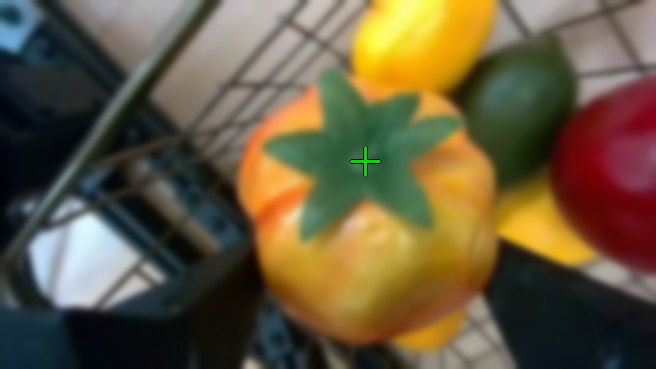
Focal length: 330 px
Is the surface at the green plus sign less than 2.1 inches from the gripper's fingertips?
Yes
